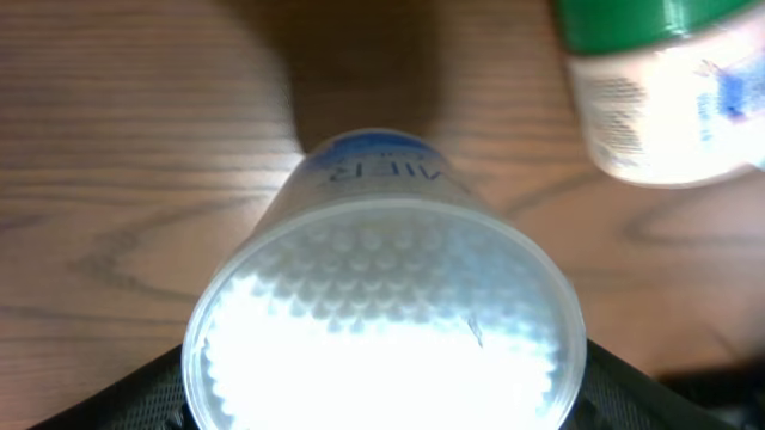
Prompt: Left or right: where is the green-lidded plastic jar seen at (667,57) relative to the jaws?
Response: right

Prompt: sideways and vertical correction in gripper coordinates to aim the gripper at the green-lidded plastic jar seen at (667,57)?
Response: 9.1 centimetres to the right; 6.4 centimetres up

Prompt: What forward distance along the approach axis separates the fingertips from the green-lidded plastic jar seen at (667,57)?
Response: 6.2 centimetres

